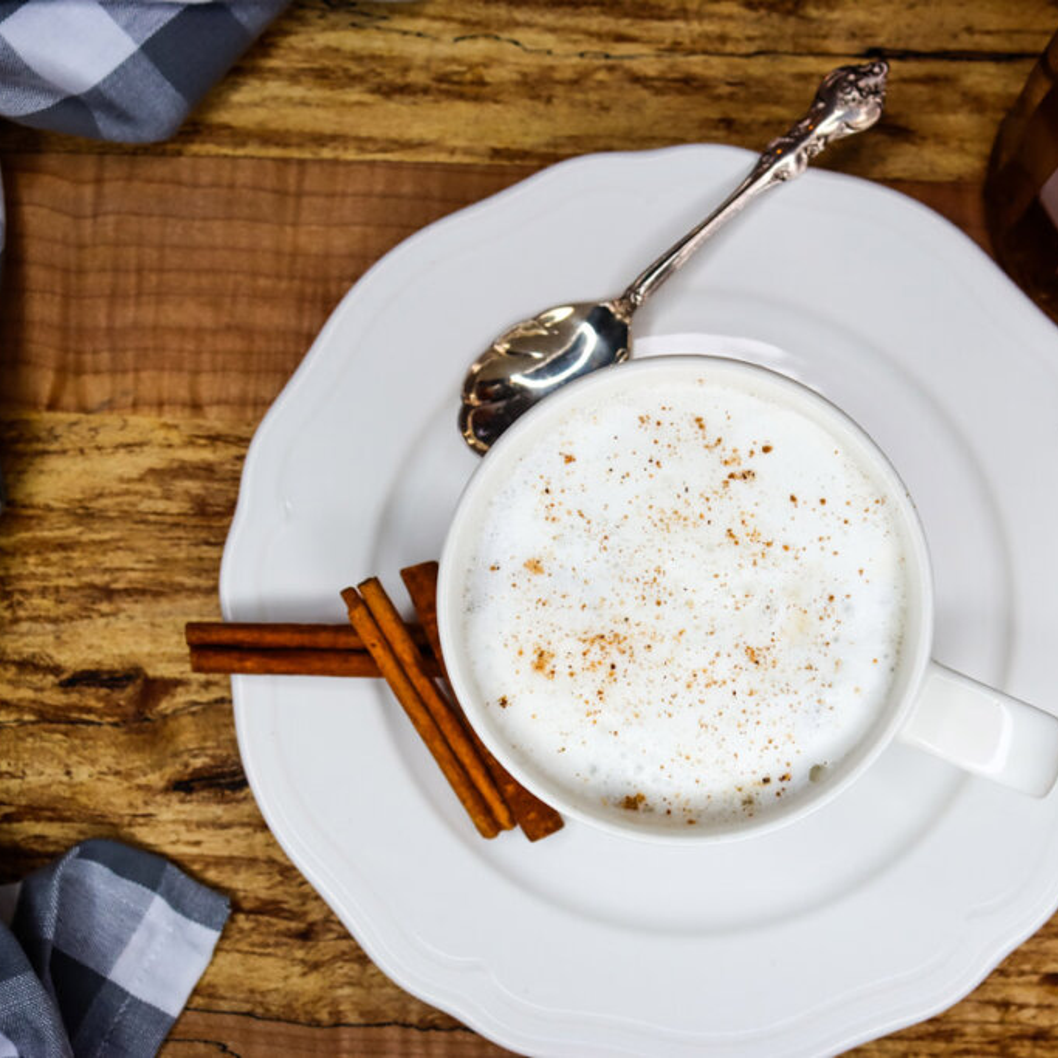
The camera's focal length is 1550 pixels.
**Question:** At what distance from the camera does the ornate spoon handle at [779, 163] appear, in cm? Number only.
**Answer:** 30.5

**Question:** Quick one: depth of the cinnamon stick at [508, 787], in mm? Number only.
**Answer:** 305

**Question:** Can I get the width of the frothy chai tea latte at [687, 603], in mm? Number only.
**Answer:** 83

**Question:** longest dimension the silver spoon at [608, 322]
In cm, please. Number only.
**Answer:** 11.0

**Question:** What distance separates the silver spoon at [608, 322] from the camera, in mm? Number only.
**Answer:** 306

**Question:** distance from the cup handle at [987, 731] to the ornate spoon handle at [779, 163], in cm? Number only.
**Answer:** 11.7

